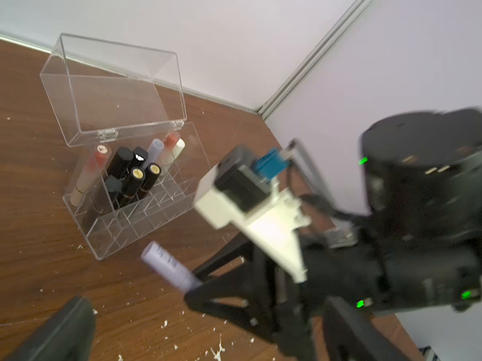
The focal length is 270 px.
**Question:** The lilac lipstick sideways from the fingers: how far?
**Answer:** 0.031 metres left

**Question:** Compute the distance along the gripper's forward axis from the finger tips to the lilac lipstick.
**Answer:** 0.107 metres

